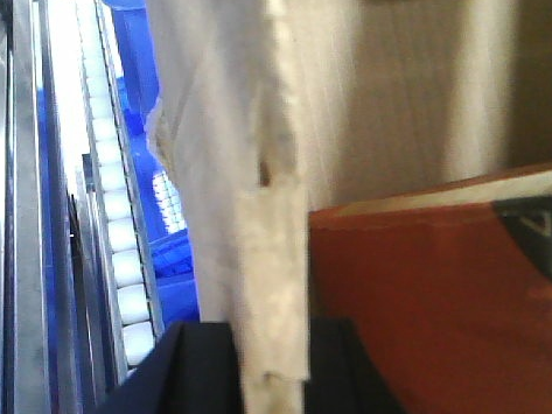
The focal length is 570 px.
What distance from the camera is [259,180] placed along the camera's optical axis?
8.3 cm

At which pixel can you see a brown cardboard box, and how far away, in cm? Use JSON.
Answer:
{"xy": [230, 114], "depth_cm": 10.0}

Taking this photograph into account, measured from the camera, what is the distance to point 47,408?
0.396 m

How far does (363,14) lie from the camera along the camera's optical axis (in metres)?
0.282

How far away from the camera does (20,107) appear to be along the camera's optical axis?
0.556 m

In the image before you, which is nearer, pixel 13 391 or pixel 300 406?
pixel 300 406

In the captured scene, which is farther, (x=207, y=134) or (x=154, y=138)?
(x=154, y=138)

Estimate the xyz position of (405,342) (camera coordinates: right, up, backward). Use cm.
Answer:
(3.8, -4.0, -17.3)

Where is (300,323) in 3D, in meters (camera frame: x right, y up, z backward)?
(0.003, -0.017, -0.082)

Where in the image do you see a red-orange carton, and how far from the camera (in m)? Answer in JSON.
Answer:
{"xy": [439, 323], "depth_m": 0.149}

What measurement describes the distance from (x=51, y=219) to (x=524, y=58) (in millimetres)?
375

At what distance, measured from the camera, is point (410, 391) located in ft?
0.597

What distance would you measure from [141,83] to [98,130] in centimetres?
7.3

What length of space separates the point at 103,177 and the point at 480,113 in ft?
1.187

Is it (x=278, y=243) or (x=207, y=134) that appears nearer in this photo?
(x=278, y=243)

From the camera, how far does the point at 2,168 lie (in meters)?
0.511

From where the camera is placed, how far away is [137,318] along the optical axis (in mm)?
465

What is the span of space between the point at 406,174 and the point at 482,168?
4.1 cm

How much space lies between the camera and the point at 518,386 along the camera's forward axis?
0.125 m
